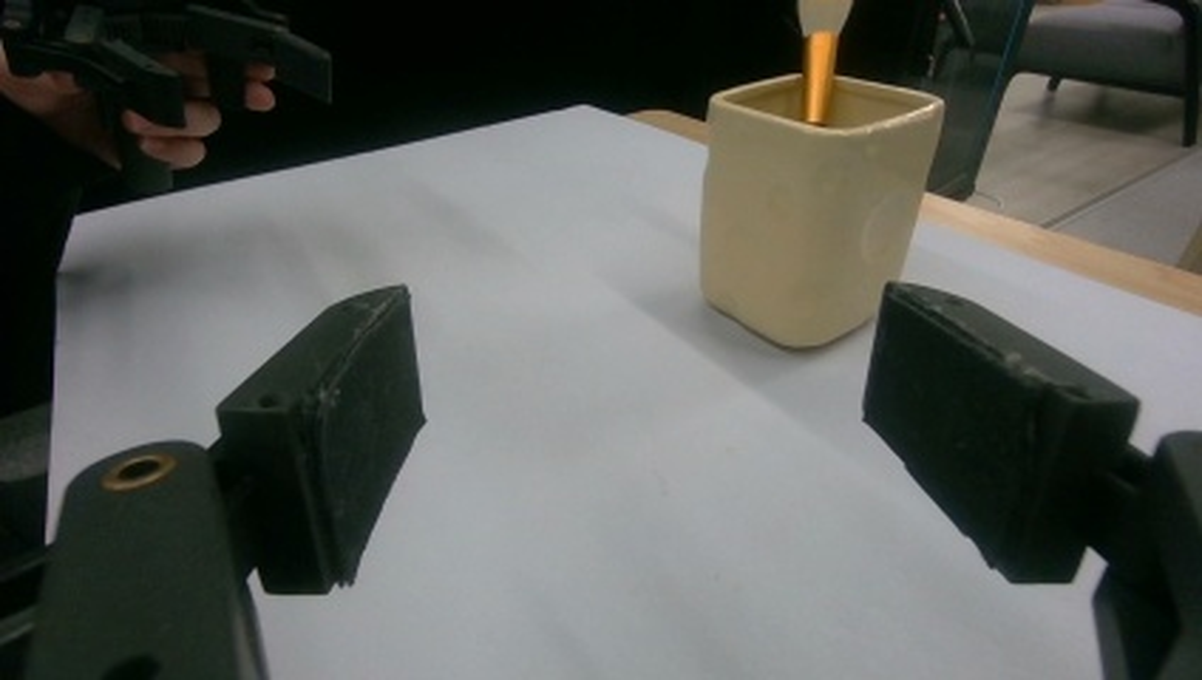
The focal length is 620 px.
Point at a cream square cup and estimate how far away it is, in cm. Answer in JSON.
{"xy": [812, 191], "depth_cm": 25.2}
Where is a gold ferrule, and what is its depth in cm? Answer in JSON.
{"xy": [820, 41], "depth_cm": 30.4}
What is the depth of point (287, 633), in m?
0.194
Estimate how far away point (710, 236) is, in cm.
31.3
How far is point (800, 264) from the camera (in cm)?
27.2
